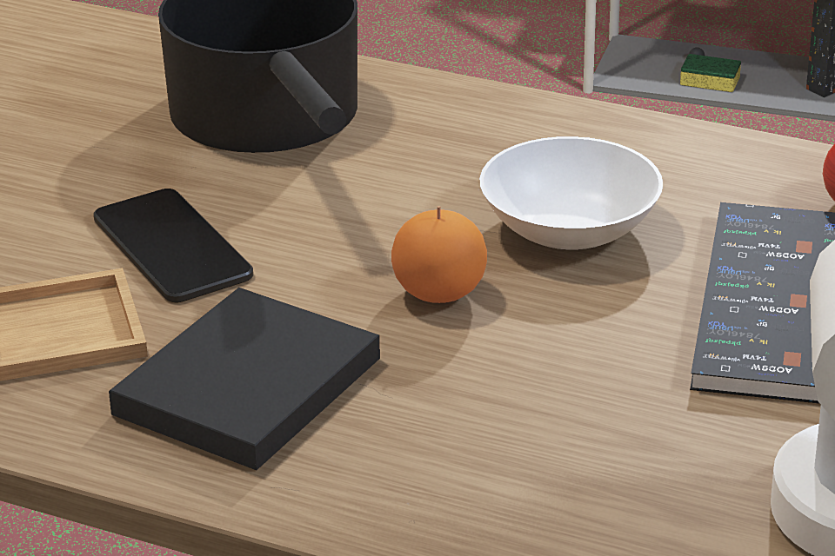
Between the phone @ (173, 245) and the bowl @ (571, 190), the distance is 1 foot.
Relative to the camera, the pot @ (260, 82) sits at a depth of 6 feet.
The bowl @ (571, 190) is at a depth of 6 feet.
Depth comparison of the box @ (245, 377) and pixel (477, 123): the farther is pixel (477, 123).
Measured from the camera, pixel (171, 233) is 6 feet away.
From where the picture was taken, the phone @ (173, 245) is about 6 feet away.
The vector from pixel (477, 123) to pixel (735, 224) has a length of 1 foot.
